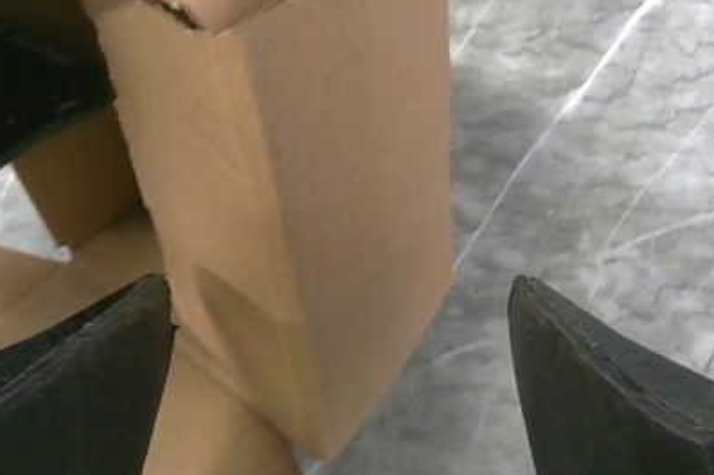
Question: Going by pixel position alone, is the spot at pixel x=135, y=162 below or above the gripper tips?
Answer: In the picture, the spot at pixel x=135, y=162 is above the gripper tips.

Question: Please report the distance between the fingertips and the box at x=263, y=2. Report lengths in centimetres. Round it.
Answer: 7 centimeters away.

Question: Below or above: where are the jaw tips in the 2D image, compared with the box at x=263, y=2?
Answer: In the 2D image, the jaw tips are below the box at x=263, y=2.

